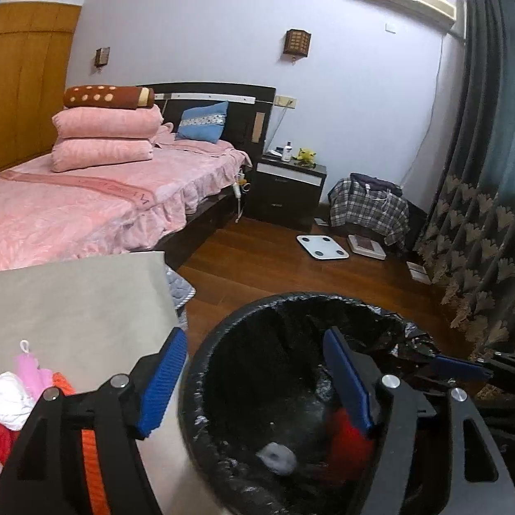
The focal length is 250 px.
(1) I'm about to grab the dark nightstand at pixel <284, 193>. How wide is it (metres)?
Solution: Around 0.496 m
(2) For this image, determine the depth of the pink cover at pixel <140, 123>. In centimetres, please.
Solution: Around 106.1 cm
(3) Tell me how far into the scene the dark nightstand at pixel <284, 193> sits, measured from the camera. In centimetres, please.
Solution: Around 171.0 cm
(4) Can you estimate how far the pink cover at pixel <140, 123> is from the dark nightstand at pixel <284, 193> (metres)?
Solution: Around 1.058 m
